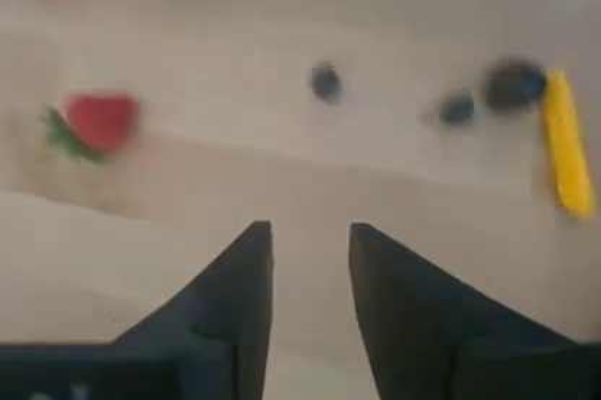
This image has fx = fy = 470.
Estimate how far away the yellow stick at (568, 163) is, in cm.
21.6
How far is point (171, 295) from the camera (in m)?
0.260
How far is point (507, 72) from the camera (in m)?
0.222
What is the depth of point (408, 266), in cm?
8.0
